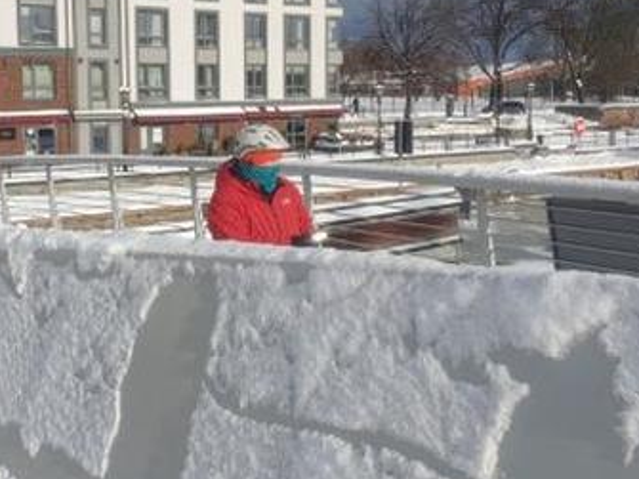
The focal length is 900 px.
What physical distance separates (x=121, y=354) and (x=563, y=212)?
2.41 metres

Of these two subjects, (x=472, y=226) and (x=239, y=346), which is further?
(x=472, y=226)

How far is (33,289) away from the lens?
441 cm

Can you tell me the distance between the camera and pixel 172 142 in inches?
1869

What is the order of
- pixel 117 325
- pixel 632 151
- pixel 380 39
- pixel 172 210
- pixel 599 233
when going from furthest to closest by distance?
pixel 380 39 → pixel 632 151 → pixel 172 210 → pixel 599 233 → pixel 117 325

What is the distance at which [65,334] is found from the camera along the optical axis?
4.12 meters

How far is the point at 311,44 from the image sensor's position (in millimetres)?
52651

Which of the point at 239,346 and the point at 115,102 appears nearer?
the point at 239,346

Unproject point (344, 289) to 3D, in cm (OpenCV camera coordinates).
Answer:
(8, 16, 305)

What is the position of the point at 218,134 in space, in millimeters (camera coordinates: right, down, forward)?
(-5551, -5747, 48979)

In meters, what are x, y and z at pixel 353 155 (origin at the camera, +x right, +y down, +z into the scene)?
(1.59, -3.93, 42.23)

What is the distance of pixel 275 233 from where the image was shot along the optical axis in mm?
4418

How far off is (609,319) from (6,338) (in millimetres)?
3125

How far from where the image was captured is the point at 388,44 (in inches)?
2285

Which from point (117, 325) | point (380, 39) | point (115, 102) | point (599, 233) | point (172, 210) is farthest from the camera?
point (380, 39)

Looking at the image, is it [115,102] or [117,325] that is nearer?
[117,325]

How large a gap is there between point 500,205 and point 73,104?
41.4 m

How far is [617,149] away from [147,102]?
76.8 feet

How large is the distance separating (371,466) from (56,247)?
84.7 inches

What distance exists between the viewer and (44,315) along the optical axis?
4.29 metres

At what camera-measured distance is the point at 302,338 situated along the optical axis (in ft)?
10.2

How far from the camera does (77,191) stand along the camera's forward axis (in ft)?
85.7

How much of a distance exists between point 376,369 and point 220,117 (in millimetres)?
46801
